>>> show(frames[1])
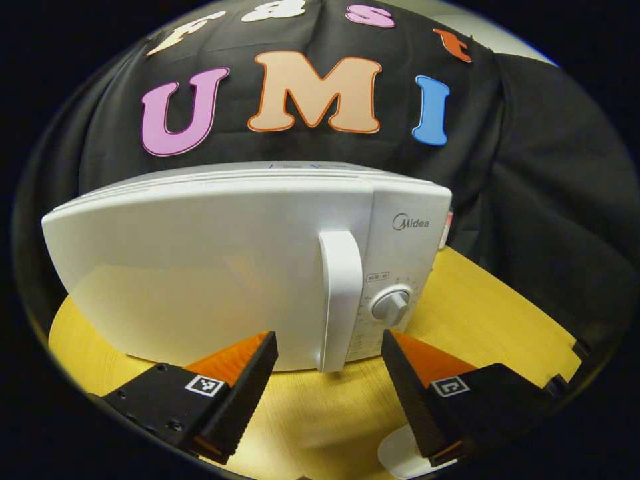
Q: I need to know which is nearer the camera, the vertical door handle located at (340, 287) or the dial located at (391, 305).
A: the vertical door handle
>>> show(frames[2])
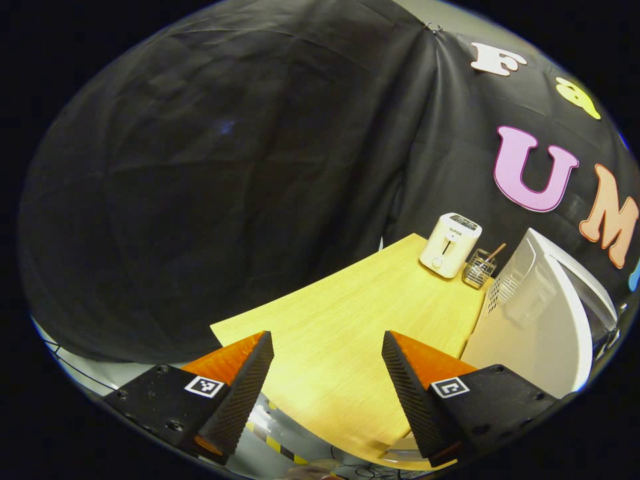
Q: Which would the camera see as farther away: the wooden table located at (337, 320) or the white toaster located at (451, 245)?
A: the white toaster
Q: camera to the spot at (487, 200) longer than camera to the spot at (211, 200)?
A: yes
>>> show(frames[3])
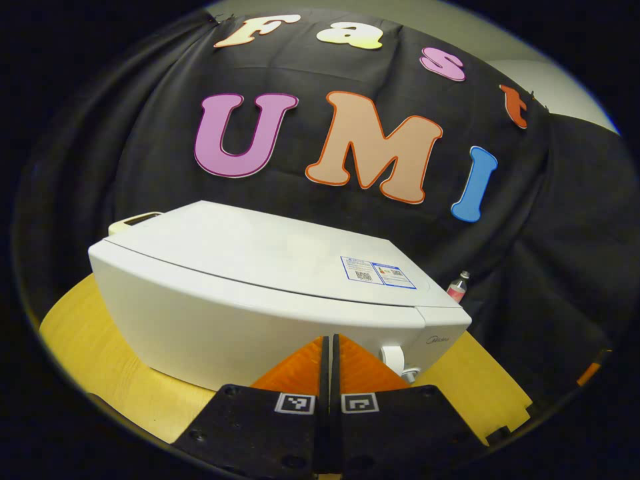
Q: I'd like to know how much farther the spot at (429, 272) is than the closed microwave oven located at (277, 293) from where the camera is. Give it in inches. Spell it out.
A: nineteen inches
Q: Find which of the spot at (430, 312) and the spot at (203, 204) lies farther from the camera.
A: the spot at (203, 204)
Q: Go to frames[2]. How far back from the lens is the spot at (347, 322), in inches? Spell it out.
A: thirteen inches
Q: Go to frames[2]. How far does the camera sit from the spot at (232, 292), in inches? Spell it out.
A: twenty inches
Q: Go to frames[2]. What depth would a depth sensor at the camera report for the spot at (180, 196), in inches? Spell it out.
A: thirteen inches
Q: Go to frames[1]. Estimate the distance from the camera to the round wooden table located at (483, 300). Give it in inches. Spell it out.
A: thirteen inches
